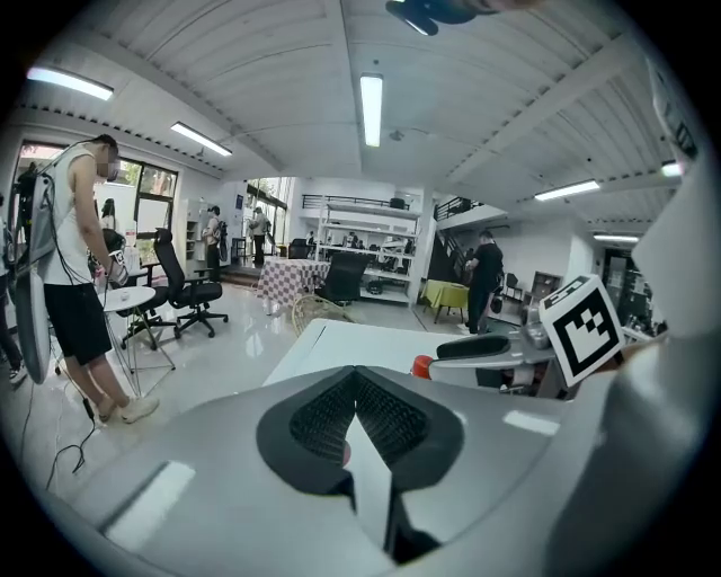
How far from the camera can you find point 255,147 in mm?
2415

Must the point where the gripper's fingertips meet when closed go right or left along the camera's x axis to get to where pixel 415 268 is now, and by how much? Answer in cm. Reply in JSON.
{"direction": "right", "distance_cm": 127.6}

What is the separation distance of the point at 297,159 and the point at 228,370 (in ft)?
13.200

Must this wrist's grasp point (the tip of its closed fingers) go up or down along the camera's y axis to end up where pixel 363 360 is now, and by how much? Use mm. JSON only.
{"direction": "down", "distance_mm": 120}

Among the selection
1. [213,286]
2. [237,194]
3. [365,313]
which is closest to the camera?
[213,286]

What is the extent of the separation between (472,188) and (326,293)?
4051 mm

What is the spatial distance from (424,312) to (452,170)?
2948 millimetres

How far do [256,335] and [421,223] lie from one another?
3.536 m

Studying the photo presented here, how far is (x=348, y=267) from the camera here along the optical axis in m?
1.939

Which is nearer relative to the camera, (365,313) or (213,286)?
(213,286)

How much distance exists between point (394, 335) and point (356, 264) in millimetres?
1537

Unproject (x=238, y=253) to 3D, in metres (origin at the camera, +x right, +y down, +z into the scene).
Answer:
(-3.568, -0.943, 4.584)

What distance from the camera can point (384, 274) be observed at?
11.154 ft

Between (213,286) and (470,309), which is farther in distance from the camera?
(470,309)

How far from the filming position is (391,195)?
523.7 cm

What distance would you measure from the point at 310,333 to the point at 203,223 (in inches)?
176.53

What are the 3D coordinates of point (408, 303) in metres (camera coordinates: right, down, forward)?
(1.183, 0.442, 3.630)

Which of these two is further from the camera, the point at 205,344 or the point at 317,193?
the point at 317,193

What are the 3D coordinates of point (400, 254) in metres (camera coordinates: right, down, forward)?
(0.876, -0.568, 3.159)

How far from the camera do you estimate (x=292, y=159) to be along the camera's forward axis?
10.377 feet

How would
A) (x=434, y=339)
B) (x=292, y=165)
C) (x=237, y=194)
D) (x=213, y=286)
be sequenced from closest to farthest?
(x=434, y=339)
(x=213, y=286)
(x=292, y=165)
(x=237, y=194)

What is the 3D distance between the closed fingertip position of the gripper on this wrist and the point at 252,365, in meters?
1.620

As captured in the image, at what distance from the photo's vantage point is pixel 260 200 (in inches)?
184.30

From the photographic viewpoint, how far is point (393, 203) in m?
3.050

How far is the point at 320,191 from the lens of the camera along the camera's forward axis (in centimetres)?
502.1

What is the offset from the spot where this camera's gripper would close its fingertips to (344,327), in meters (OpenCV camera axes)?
(-0.040, 0.079, 0.392)

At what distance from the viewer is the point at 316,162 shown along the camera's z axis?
10.885 ft
